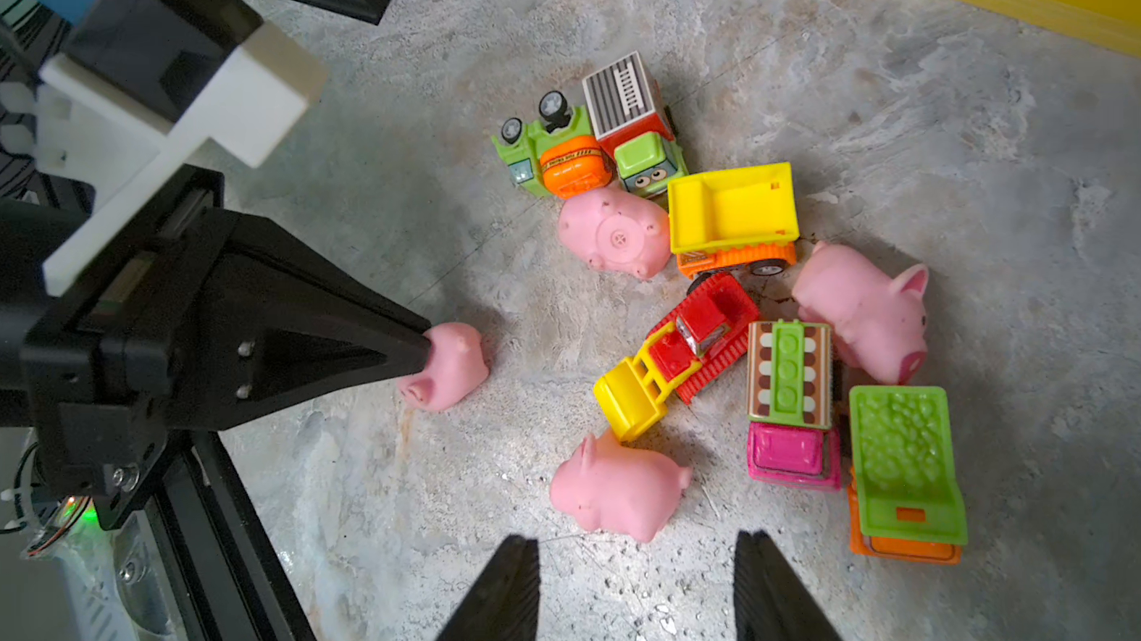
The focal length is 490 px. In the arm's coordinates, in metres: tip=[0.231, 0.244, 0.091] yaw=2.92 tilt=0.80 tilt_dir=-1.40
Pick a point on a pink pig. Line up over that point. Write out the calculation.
Pink pig: pixel (616, 486)
Going straight down, the gripper lands at: (718, 494)
Error right in the image ≈ -0.029 m
Error up in the image ≈ 0.004 m
Image right, in the arm's axes = (cos(yaw), sin(yaw)) = (cos(2.92), sin(2.92)) = (-0.976, 0.220)
Image up, in the arm's axes = (-sin(yaw), cos(yaw)) = (-0.220, -0.976)
Move = error right × image right + error up × image up = -0.029 × (-0.976, 0.220) + 0.004 × (-0.220, -0.976) = (0.027, -0.010) m
Goal = tip + move = (0.231, 0.244) + (0.027, -0.010) = (0.258, 0.234) m
Distance to move = √(0.027² + (-0.010)²) = 0.029 m
Already lined up (within 0.02 m)? 0.029 ≥ 0.02, so no
